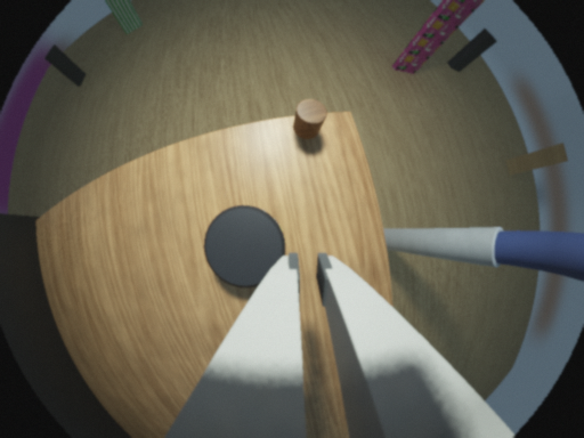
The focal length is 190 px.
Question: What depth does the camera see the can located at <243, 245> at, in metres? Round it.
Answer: 0.18

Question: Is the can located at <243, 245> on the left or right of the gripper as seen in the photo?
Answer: left

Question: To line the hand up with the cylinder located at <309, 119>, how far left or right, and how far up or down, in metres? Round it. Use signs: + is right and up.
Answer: [+0.01, +0.11]

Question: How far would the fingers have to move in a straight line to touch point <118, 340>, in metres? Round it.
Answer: 0.37

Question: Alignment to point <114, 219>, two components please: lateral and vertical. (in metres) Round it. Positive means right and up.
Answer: [-0.27, +0.00]

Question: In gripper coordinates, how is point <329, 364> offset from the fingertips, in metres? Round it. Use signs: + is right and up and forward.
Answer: [+0.04, -0.20, +0.06]

